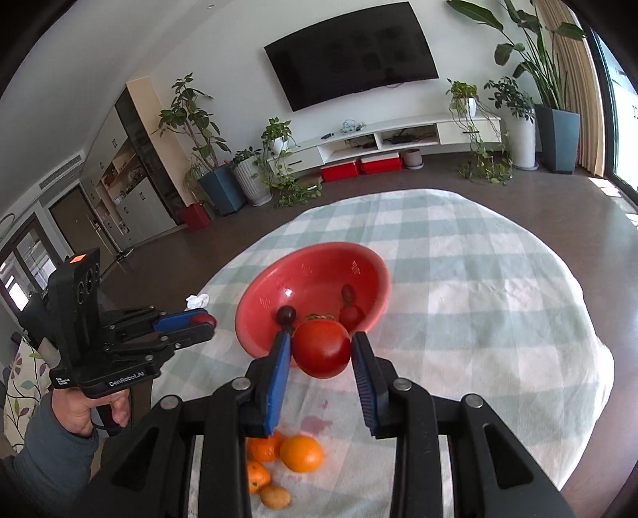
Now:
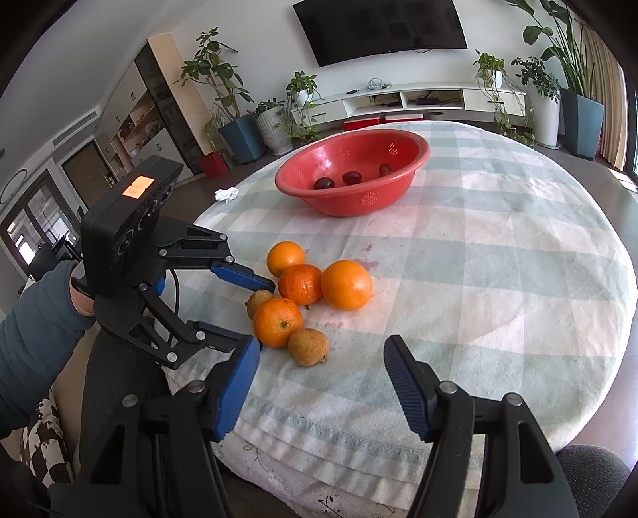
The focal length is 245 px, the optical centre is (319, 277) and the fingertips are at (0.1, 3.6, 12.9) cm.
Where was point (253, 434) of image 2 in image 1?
out of view
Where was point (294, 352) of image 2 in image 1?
[264, 503]
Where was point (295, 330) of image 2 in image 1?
[264, 487]
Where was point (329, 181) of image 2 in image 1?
[291, 310]
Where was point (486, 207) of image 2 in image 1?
[449, 343]
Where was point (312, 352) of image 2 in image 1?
[277, 505]
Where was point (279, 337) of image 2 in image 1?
[252, 489]
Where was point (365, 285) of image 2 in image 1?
[316, 458]
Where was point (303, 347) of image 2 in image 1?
[270, 503]
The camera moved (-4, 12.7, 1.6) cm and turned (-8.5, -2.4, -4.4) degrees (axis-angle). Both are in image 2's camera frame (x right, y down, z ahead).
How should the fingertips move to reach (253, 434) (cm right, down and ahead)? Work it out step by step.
In image 1: out of view, so can't triangulate
Depth ≈ 13.6 cm
Right of the camera ≈ -4.5 cm
Down from the camera ≈ 10.6 cm
From the fingertips = (right, down, depth) − fingertips = (-4.5, 10.6, 13.6) − (0.1, 3.6, 12.9) = (-4.6, 7.0, 0.7) cm
Between the fingers? no
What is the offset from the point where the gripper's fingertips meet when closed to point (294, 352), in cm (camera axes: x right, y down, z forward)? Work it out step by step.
In image 1: (264, 503)
Lens distortion: too large to triangulate
Depth ≈ 16.3 cm
Right of the camera ≈ -1.7 cm
Down from the camera ≈ 5.2 cm
From the fingertips = (right, down, depth) − fingertips = (-1.7, 5.2, 16.3) − (0.1, 3.6, 12.9) = (-1.8, 1.6, 3.4) cm
Between the fingers? no
